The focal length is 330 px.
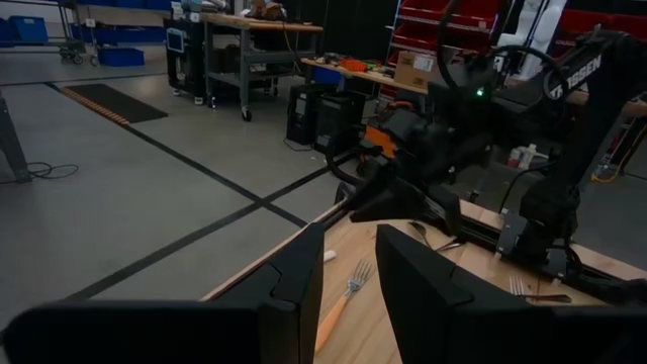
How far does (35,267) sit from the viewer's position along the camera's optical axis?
4.980 ft

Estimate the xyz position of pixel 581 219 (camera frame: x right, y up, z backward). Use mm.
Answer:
(2107, -286, -2662)

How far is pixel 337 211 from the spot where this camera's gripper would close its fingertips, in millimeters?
616

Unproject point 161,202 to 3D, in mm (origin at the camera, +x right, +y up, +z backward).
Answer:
(-1058, -113, -2097)

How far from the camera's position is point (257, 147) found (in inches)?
121.57

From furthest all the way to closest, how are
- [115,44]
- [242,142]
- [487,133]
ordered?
[115,44] → [242,142] → [487,133]

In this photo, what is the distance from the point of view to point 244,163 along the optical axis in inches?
108.48

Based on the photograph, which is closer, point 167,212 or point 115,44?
point 167,212

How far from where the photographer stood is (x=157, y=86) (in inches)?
169.50

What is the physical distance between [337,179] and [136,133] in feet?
6.134

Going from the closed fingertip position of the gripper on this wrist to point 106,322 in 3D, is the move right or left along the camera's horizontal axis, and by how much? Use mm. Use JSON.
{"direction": "left", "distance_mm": 33}

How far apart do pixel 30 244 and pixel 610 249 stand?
3.600m

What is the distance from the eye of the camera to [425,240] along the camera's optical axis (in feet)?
2.232

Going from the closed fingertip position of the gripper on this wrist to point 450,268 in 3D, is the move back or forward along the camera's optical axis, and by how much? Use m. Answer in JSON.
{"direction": "back", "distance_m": 0.037}

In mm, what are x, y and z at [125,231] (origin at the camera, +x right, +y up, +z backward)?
(-1118, -257, -1819)

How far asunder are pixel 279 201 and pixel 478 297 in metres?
2.276

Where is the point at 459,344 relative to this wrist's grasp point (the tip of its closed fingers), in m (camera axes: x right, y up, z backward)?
(0.013, -0.008, 0.054)

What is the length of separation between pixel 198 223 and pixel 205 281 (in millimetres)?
482

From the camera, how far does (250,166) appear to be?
8.967 ft

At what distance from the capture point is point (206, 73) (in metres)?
3.703

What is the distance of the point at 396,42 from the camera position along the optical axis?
4279mm

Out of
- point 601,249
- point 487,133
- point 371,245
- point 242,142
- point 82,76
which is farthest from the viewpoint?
point 82,76

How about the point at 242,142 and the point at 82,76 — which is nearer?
the point at 242,142

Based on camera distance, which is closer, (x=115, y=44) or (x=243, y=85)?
(x=243, y=85)

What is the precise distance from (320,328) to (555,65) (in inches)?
18.84

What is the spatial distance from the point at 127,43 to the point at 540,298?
19.793 ft

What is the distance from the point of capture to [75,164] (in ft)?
7.735
